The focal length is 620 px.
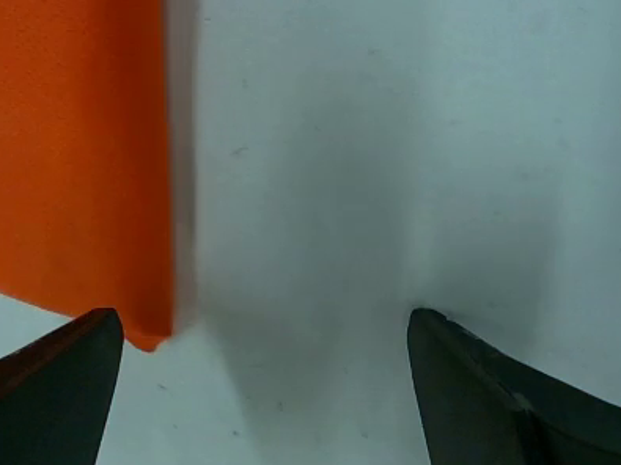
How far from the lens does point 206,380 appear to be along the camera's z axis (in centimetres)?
19.1

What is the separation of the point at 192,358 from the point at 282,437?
38 mm

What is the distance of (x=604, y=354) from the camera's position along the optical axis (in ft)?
0.467

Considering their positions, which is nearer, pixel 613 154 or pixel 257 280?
pixel 613 154

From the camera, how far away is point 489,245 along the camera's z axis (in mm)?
138

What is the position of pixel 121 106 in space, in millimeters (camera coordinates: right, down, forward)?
(-44, -30, 143)

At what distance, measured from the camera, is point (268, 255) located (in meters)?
0.159

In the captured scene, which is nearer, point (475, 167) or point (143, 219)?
point (475, 167)

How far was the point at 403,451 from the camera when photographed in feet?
0.587

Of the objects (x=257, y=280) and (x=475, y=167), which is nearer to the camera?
(x=475, y=167)

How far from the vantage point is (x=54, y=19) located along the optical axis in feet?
0.444

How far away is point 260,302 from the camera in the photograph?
0.168 m

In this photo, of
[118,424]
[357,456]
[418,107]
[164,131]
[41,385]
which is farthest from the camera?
[118,424]

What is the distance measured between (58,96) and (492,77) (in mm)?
99

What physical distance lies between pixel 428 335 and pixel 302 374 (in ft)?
0.181

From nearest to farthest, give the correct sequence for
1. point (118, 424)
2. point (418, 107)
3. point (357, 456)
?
point (418, 107) → point (357, 456) → point (118, 424)

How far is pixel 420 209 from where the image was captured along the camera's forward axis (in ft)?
0.458

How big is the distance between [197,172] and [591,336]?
0.332ft

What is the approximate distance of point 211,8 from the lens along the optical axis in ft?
0.434

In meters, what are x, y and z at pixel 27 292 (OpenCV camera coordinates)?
(-0.086, 0.018, 0.182)

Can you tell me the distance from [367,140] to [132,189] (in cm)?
6.1

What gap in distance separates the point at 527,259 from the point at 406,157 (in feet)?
0.115

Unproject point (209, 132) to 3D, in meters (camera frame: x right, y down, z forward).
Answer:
(-0.024, -0.024, 0.147)
